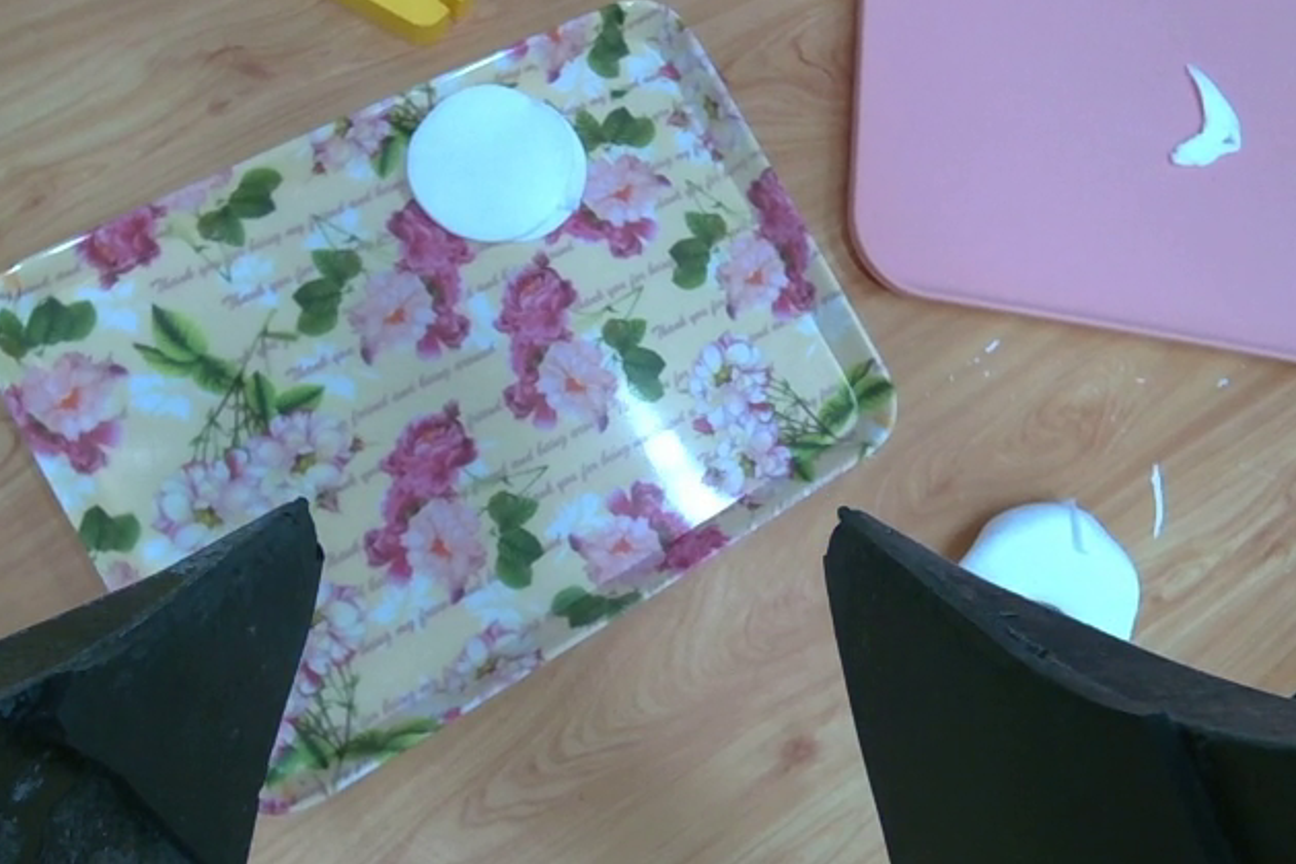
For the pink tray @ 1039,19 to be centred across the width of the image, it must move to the left.
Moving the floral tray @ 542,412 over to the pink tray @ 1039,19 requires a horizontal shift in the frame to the right.
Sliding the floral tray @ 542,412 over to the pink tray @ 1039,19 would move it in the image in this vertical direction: up.
